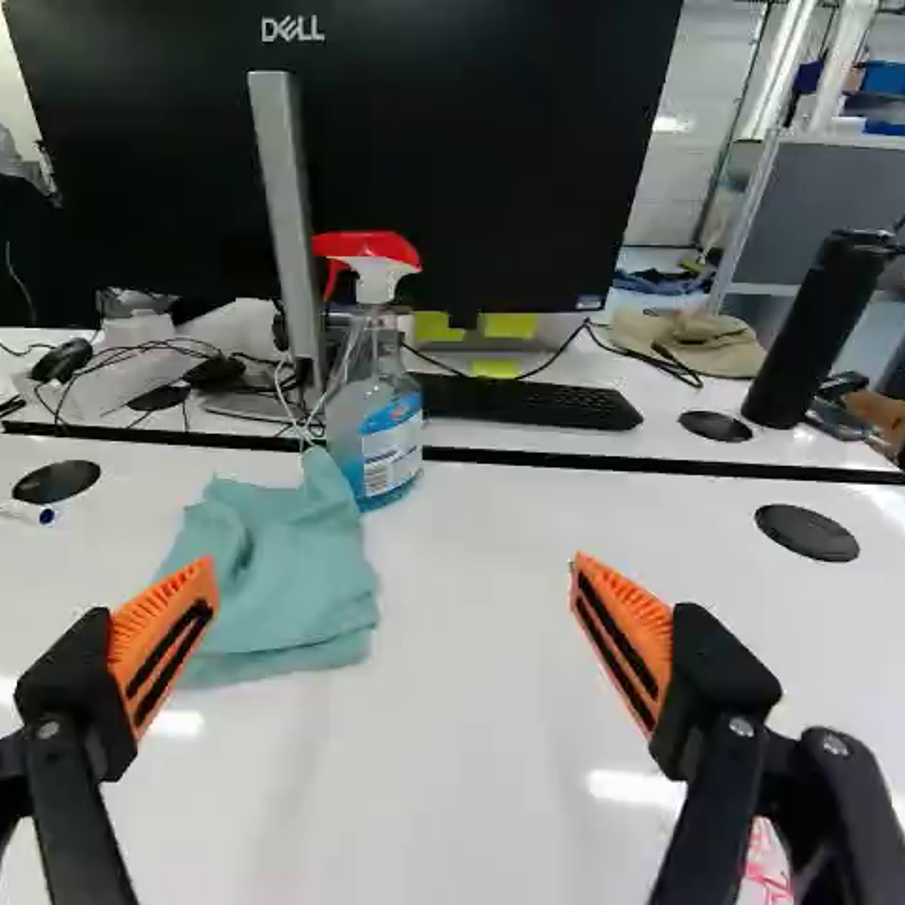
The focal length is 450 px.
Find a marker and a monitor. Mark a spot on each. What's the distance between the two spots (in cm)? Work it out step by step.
Marker: pixel (8, 508), depth ≈ 47.3 cm
Monitor: pixel (393, 151), depth ≈ 50.6 cm
Offset in the image plane ≈ 57.4 cm
Depth offset = 50.6 - 47.3 = 3.3 cm
Distance = √(offset in the image plane² + depth offset²) = √(57.4² + 3.3²) = 57.5 cm
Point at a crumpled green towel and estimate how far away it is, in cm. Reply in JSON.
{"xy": [279, 577], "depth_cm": 36.9}
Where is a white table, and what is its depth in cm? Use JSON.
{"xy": [408, 773], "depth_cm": 27.7}
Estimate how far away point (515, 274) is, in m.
0.595
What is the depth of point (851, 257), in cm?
50.7
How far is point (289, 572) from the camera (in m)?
0.374
